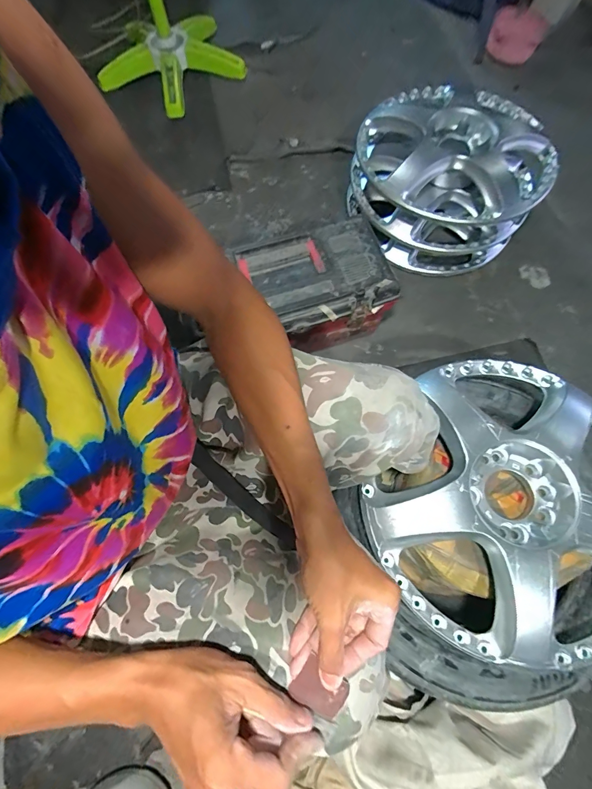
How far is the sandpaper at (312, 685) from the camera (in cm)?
31.3
